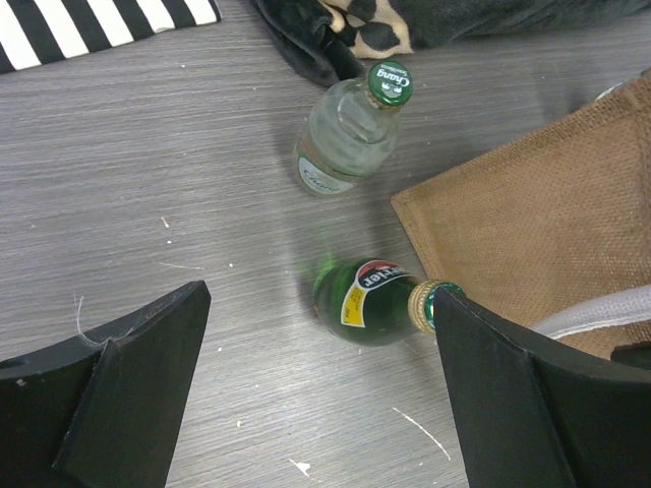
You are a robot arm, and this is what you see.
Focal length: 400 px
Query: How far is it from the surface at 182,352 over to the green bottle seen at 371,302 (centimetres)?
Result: My estimate is 14 centimetres.
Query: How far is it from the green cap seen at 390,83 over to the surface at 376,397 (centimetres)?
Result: My estimate is 28 centimetres.
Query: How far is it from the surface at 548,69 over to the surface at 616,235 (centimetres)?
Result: My estimate is 36 centimetres.
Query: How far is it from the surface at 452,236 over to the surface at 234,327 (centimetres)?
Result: My estimate is 20 centimetres.
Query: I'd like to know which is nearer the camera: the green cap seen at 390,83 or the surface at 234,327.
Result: Closer: the green cap seen at 390,83
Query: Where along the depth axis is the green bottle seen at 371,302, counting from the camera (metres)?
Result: The green bottle seen at 371,302 sits about 0.24 metres away.
